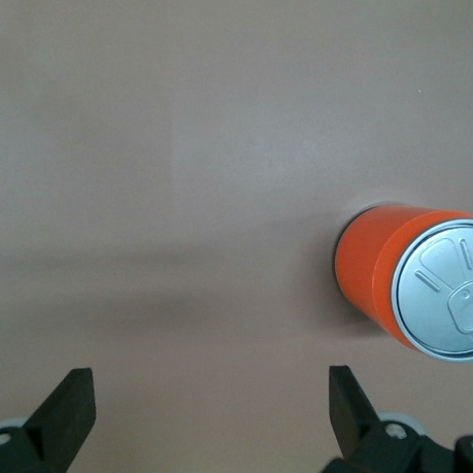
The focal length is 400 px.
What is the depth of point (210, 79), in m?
0.601
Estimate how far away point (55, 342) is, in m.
0.641
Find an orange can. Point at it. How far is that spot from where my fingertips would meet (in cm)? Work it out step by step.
Where the fingertips would meet: pixel (212, 372), depth ≈ 16.4 cm
Orange can: pixel (440, 277), depth ≈ 45.2 cm
Forward = object depth − fingertip depth = 45.2 − 16.4 = 28.8 cm
Right of the fingertips ≈ 24.1 cm
Down from the fingertips ≈ -0.2 cm
Total distance = √(forward² + right² + down²) = √(28.8² + 24.1² + (-0.2)²) = 37.6 cm
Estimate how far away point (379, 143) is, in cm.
62.0
